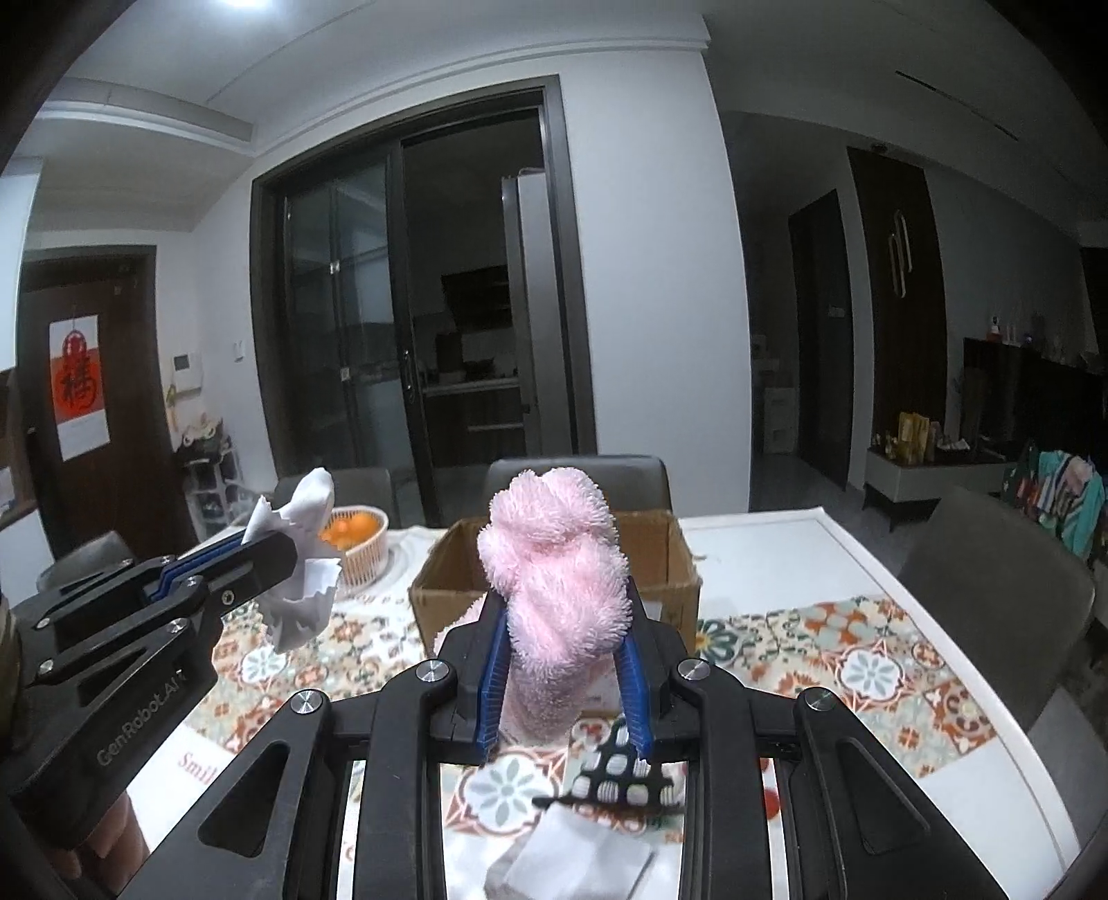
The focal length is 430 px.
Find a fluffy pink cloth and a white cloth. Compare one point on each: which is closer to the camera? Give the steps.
Fluffy pink cloth: at (548, 548), depth ≈ 10.0 cm
White cloth: at (294, 610), depth ≈ 14.1 cm
Depths: 10.0 < 14.1
Closer to the camera: fluffy pink cloth
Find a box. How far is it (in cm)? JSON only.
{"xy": [656, 573], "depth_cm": 44.8}
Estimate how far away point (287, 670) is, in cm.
41.5
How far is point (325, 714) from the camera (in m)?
0.061
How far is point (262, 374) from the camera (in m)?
1.626
